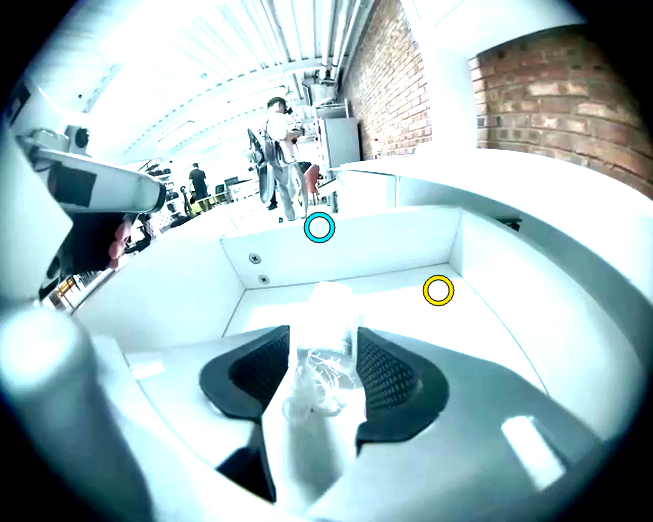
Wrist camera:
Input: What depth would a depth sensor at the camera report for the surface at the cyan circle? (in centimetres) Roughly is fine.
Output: Approximately 15 centimeters
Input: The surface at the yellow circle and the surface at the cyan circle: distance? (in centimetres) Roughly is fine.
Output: Approximately 15 centimeters
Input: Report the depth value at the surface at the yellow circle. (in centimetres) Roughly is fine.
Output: Approximately 15 centimeters
